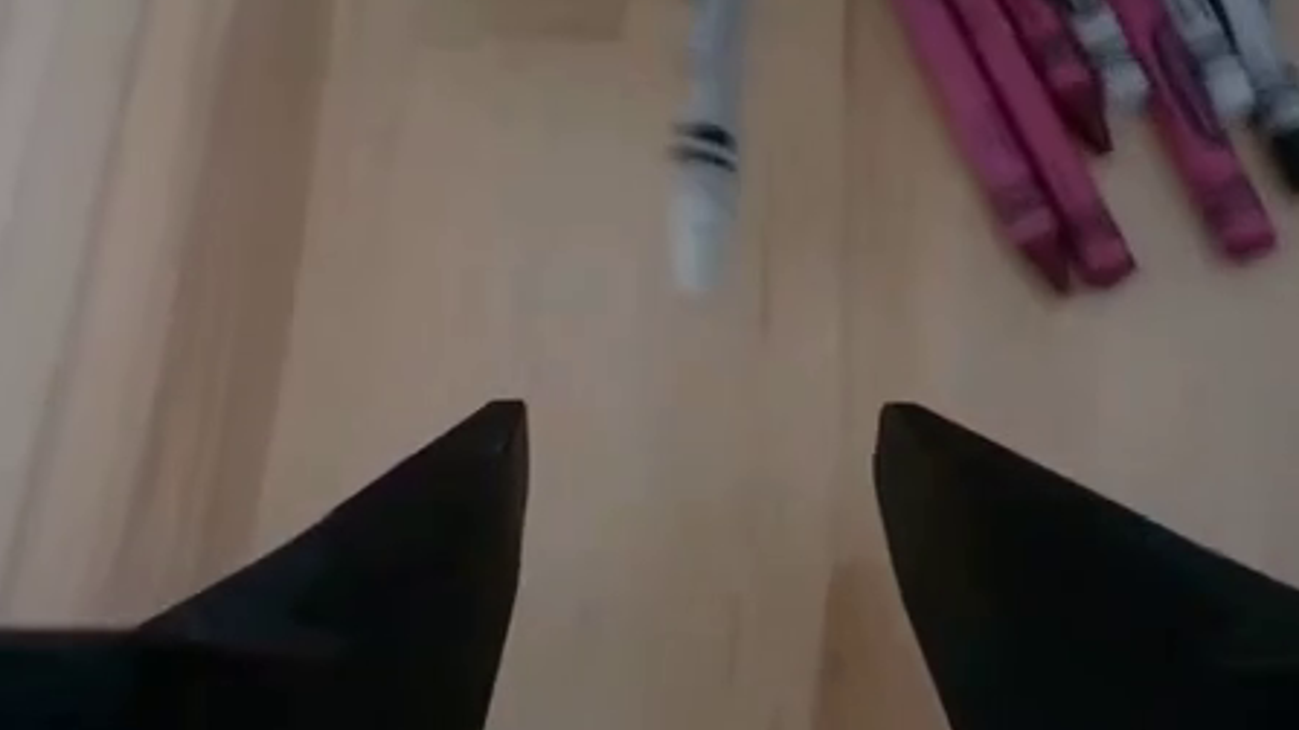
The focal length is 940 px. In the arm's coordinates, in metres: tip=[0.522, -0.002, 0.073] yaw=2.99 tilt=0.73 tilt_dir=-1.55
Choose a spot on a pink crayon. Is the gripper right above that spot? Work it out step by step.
Pink crayon: pixel (1230, 205)
Spot straight below the gripper: (739, 523)
Gap right in the picture: about 0.090 m
Gap up in the picture: about 0.052 m
Picture right, in the arm's axes = (cos(yaw), sin(yaw)) = (cos(2.99), sin(2.99)) = (-0.989, 0.151)
Picture up, in the arm's axes = (-sin(yaw), cos(yaw)) = (-0.151, -0.989)
Move = gap right * picture right + gap up * picture up = 0.090 * (-0.989, 0.151) + 0.052 * (-0.151, -0.989) = (-0.097, -0.038) m
New position = tip + move = (0.522, -0.002) + (-0.097, -0.038) = (0.425, -0.040) m
Length of the move = sqrt((-0.097)^2 + (-0.038)^2) = 0.104 m
Lined up (within 0.02 m)? 0.104 >= 0.02, so no
